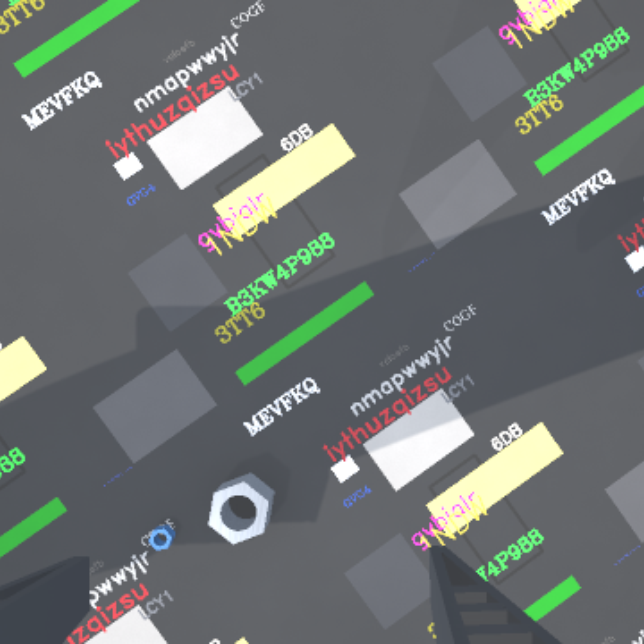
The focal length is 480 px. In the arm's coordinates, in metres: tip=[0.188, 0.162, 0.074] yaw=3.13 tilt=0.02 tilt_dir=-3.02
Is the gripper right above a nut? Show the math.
Nut: at (235, 523)
Where the gripper would land: (318, 446)
Error right in the picture ≈ -0.040 m
Error up in the picture ≈ -0.034 m
Picture right, in the arm's axes = (cos(yaw), sin(yaw)) = (cos(3.13), sin(3.13)) = (-1.000, 0.012)
Picture up, in the arm's axes = (-sin(yaw), cos(yaw)) = (-0.012, -1.000)
Move = error right · picture right + error up · picture up = -0.040 · (-1.000, 0.012) + (-0.034) · (-0.012, -1.000) = (0.040, 0.034) m
Goal = tip + move = (0.188, 0.162) + (0.040, 0.034) = (0.228, 0.196) m
Length of the move = √(0.040² + 0.034²) = 0.052 m
Lined up (within 0.02 m)? 0.052 ≥ 0.02, so no
